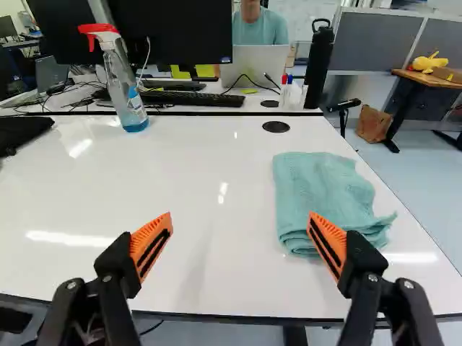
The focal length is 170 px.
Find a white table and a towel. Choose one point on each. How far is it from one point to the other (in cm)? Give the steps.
White table: at (180, 216), depth: about 28.7 cm
Towel: at (320, 195), depth: about 29.3 cm
Offset in the image plane: about 24.0 cm
Depth offset = 29.3 - 28.7 = 0.6 cm
Distance = sqrt(offset in the image plane^2 + depth offset^2) = sqrt(24.0^2 + 0.6^2) = 24.0 cm
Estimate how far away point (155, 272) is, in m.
0.218
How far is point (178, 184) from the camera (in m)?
0.348
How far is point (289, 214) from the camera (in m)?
0.272
